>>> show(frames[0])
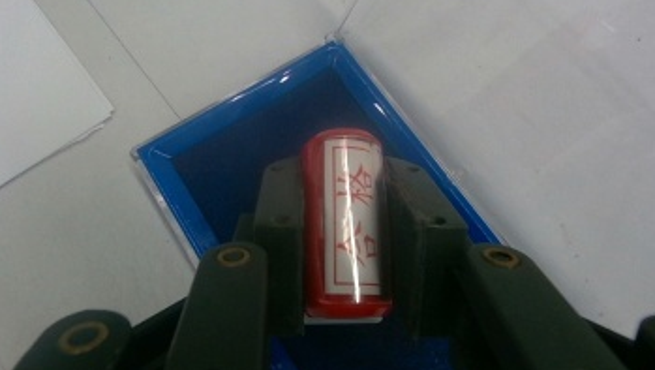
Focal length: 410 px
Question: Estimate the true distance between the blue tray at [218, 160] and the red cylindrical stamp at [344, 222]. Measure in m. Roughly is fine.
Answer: ~0.06 metres

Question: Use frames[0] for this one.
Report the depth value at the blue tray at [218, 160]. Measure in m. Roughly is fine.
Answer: ~0.13 metres

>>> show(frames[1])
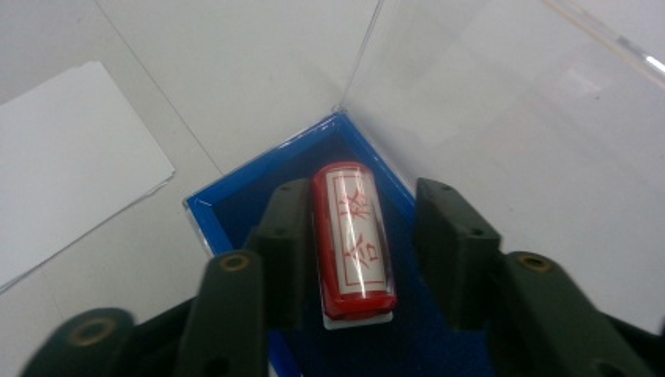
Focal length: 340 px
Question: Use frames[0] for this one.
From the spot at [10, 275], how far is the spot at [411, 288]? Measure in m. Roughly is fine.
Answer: ~0.13 metres

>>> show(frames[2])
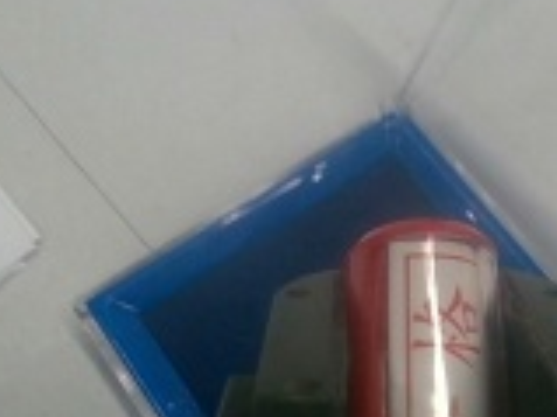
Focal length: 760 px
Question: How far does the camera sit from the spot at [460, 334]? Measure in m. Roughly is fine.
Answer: ~0.09 metres

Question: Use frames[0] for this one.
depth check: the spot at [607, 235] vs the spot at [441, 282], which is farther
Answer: the spot at [607, 235]

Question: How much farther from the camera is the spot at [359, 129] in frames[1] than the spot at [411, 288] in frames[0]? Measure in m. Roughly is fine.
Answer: 0.08 metres

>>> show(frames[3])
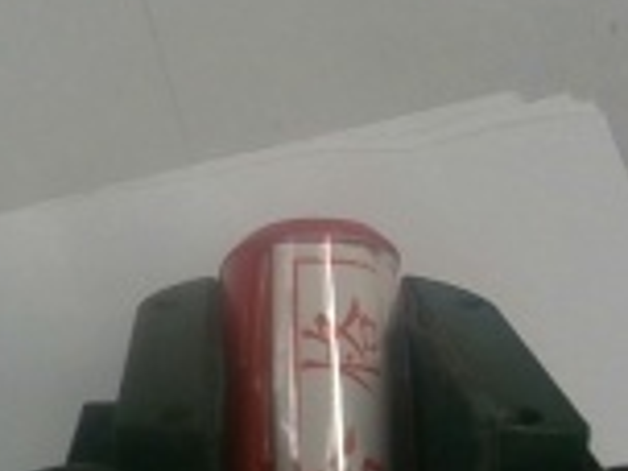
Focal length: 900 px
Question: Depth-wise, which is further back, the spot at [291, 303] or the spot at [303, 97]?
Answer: the spot at [303, 97]

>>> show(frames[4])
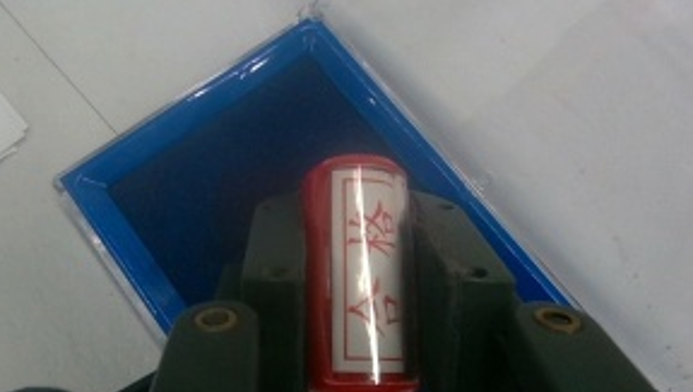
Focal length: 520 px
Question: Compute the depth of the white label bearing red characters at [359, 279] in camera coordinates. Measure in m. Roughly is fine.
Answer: ~0.09 metres

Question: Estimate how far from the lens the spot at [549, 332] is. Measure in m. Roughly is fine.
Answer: ~0.07 metres

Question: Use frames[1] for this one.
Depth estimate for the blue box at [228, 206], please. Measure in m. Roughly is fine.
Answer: ~0.15 metres

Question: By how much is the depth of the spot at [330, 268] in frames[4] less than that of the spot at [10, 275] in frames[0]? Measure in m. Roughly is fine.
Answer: 0.04 metres

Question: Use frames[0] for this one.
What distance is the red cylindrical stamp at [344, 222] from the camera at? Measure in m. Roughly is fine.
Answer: ~0.09 metres

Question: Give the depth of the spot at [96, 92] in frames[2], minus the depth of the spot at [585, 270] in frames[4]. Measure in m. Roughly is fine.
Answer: 0.05 metres

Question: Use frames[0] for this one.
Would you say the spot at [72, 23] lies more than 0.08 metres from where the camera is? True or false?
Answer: true

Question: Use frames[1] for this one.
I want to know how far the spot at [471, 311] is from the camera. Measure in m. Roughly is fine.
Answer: ~0.07 metres

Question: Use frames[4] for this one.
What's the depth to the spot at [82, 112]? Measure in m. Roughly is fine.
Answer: ~0.15 metres

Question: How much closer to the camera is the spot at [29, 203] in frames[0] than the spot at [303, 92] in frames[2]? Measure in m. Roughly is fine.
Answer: 0.06 metres

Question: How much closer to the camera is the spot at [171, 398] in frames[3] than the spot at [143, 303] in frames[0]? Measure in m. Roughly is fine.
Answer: 0.06 metres

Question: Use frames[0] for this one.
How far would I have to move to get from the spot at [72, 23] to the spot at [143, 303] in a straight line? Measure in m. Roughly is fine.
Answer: ~0.12 metres

